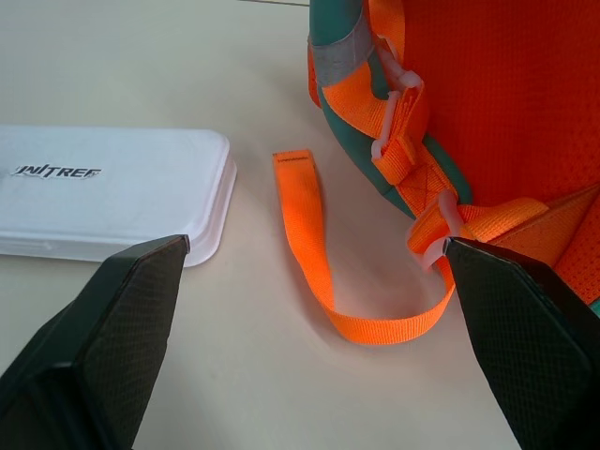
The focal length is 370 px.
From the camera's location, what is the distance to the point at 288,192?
203 millimetres

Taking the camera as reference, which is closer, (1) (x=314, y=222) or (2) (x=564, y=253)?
(2) (x=564, y=253)

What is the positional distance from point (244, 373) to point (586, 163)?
145 mm

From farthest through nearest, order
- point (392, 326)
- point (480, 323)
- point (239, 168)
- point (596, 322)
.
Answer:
point (239, 168) > point (392, 326) > point (480, 323) > point (596, 322)

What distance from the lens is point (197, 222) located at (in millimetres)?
177

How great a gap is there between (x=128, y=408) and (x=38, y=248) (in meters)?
0.153

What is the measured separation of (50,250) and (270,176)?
12.4 centimetres

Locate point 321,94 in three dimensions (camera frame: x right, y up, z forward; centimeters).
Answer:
(1.2, 5.7, 16.3)

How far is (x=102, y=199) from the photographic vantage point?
7.36 inches

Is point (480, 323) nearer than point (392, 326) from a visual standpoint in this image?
Yes

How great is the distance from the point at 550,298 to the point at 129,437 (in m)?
0.080

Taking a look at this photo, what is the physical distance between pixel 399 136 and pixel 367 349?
0.091 metres

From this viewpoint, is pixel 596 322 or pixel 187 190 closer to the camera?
pixel 596 322

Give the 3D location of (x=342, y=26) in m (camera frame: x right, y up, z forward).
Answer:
(0.019, 0.078, 0.146)

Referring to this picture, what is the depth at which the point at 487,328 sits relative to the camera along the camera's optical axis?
0.079 meters

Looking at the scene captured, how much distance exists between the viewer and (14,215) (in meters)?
0.183

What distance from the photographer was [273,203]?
216 millimetres

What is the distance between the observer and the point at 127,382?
2.57 inches

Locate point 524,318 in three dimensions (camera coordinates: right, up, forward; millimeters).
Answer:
(42, -17, 67)

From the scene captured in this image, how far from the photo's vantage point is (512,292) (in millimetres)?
71

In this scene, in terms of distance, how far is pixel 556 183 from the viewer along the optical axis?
123 mm

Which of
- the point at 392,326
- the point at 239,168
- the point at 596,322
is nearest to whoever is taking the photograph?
the point at 596,322

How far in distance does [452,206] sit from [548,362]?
0.079 metres
